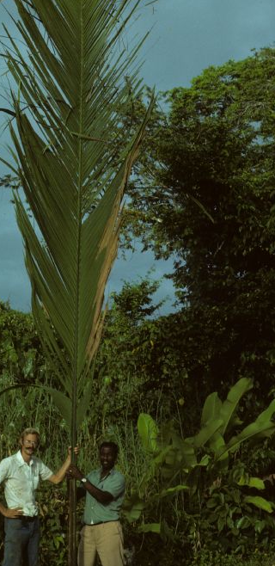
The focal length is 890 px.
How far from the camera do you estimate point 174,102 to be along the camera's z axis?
2168cm

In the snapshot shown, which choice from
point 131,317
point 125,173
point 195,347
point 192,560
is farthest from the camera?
point 131,317

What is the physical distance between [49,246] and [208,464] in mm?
3386

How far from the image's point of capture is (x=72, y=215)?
21.6 ft

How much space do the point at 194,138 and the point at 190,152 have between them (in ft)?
2.93

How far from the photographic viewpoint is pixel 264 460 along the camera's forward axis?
9.68 m

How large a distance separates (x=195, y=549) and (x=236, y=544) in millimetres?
467

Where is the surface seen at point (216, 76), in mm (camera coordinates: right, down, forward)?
(2025, -5316, 22699)

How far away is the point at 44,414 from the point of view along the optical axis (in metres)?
10.7

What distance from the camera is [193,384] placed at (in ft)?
39.0

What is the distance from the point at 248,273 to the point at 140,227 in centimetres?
734

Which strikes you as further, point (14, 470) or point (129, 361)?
point (129, 361)

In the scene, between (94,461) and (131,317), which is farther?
(131,317)

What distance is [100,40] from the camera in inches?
259

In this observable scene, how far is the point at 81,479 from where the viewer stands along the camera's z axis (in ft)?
22.0

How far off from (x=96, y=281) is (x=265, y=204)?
584 centimetres

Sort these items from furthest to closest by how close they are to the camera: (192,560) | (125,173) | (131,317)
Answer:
1. (131,317)
2. (192,560)
3. (125,173)

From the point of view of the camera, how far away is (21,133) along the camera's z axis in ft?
21.2

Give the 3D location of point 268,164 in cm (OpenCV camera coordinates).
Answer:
(268, -242, 1813)

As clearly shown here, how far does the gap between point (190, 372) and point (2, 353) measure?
2.59 meters

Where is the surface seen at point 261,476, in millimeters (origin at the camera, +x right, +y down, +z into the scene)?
(1354, 2111, 9826)

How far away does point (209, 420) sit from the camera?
9105mm

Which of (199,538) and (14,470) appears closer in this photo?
(14,470)
